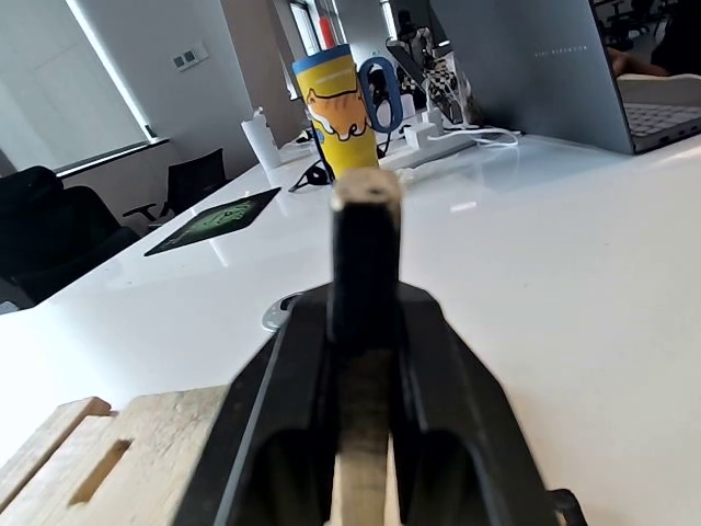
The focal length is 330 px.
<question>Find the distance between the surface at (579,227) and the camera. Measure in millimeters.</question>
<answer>283mm.</answer>
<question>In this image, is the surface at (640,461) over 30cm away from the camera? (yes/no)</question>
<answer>No.</answer>
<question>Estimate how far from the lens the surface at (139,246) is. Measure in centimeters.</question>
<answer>77.2cm.</answer>
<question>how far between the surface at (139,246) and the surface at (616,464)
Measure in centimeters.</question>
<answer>89.5cm.</answer>
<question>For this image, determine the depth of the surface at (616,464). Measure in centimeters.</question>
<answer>13.3cm.</answer>
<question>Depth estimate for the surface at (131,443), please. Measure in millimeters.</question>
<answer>193mm.</answer>
